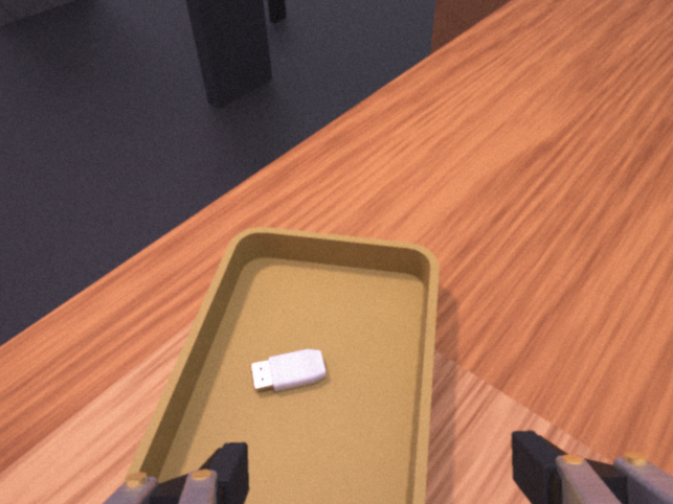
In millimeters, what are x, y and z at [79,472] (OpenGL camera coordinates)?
(-118, -101, -246)

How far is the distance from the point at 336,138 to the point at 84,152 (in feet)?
6.04

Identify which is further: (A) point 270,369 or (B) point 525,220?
(B) point 525,220

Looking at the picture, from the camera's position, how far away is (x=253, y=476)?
240 mm

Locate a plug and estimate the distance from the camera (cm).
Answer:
[289,370], 26.9 cm

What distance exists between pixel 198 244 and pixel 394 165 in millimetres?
156

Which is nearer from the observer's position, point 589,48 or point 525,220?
point 525,220

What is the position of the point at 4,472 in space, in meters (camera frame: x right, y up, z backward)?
(-0.152, -0.101, -0.247)

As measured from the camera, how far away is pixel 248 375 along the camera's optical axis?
276 millimetres

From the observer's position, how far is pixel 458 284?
1.052 feet

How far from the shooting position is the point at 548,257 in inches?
13.16

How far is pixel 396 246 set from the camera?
1.010 ft

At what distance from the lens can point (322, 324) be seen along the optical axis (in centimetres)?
29.7

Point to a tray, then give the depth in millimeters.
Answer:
(324, 427), 255 millimeters

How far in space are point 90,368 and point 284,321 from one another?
105 millimetres

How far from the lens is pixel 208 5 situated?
6.309 ft

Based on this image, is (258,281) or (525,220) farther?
(525,220)

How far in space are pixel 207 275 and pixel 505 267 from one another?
0.18 metres

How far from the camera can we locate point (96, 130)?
82.51 inches
